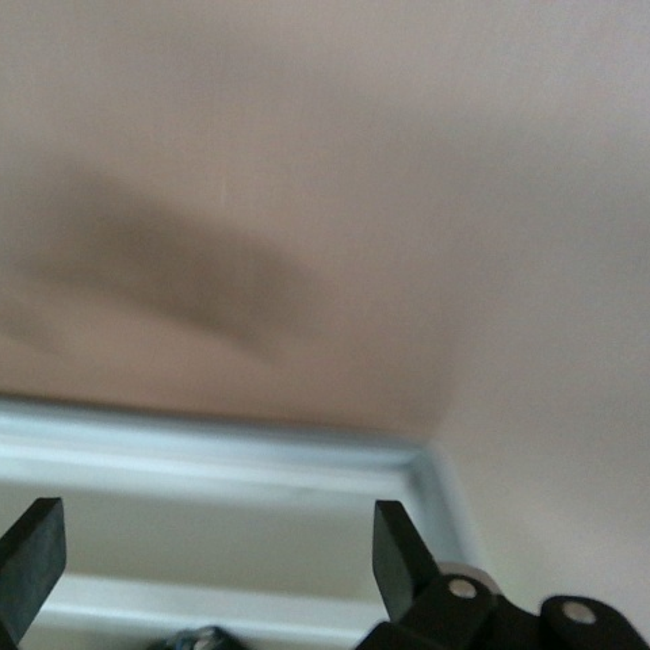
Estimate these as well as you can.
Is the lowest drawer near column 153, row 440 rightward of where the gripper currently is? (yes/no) no
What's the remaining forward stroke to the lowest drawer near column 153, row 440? 3.3 inches
